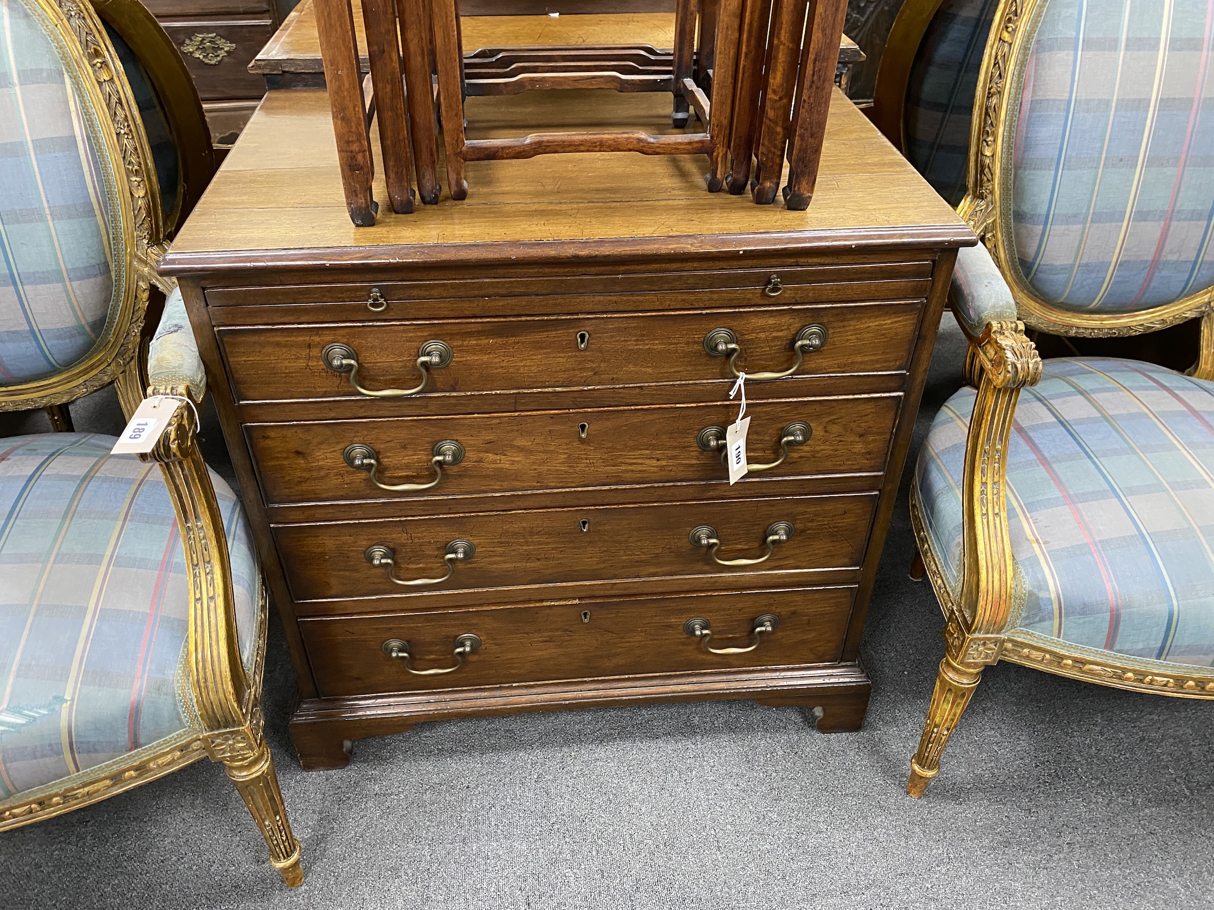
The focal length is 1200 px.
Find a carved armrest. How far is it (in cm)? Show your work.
Position in the image: (205, 577)
Edges: (187, 325), (231, 726)
Apparent span = sqrt((231 - 187)**2 + (726 - 325)**2) = 403 px
Physical span ~ 37.8 cm
Distance = focal length * physical span / apparent span = 1200 * 37.8 / 403 = 112.6 cm
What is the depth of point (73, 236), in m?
1.23
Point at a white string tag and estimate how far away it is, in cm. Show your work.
Position in the image: (737, 435)
Edges: (735, 483), (741, 372)
Apparent span = sqrt((741 - 735)**2 + (483 - 372)**2) = 111 px
Physical span ~ 11.1 cm
Distance = focal length * physical span / apparent span = 1200 * 11.1 / 111 = 120.0 cm
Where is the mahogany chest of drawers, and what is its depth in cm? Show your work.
Position in the image: (564, 423)
Edges: (225, 423), (911, 423)
Apparent span = 911 - 225 = 686 px
Physical span ~ 68.2 cm
Distance = focal length * physical span / apparent span = 1200 * 68.2 / 686 = 119.3 cm
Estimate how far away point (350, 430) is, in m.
1.17
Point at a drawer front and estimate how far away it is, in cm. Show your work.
Position in the image: (595, 289)
Edges: (206, 299), (930, 274)
Apparent span = sqrt((930 - 206)**2 + (299 - 274)**2) = 724 px
Physical span ~ 66.7 cm
Distance = focal length * physical span / apparent span = 1200 * 66.7 / 724 = 110.6 cm
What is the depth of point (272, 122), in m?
1.27
